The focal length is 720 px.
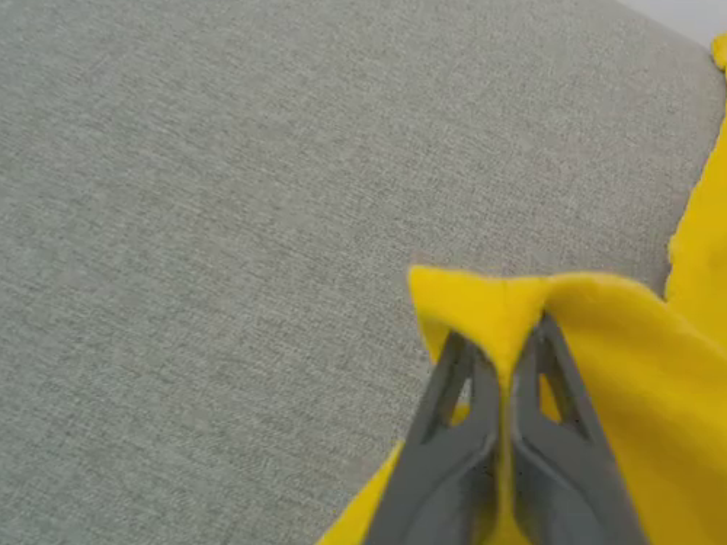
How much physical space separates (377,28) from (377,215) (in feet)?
0.342

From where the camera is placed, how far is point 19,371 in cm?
20.0

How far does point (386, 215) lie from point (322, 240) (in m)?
0.024

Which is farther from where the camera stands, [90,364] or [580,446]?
[90,364]

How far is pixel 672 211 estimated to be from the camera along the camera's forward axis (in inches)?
10.70

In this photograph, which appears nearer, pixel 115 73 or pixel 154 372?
pixel 154 372

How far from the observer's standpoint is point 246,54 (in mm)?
276

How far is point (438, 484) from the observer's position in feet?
0.245

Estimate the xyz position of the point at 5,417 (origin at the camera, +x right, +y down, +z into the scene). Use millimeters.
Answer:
(-84, 34, 195)

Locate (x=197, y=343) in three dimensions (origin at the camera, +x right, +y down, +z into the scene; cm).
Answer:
(-4.3, 1.9, 20.9)

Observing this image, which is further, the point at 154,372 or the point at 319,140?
the point at 319,140

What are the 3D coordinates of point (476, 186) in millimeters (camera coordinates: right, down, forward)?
(40, -31, 257)

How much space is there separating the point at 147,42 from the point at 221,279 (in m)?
0.103

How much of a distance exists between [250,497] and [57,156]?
0.118 m

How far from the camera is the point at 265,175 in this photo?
243 mm

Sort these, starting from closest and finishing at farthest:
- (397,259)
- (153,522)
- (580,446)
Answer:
(580,446) → (153,522) → (397,259)

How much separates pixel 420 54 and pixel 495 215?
3.51 inches

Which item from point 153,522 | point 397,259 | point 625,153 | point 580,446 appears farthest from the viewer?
point 625,153

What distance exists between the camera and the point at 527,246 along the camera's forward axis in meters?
0.246

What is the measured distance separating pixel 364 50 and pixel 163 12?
74 mm

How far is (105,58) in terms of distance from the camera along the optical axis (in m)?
0.261

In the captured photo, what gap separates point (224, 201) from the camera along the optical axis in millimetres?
234

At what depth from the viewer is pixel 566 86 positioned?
0.310m
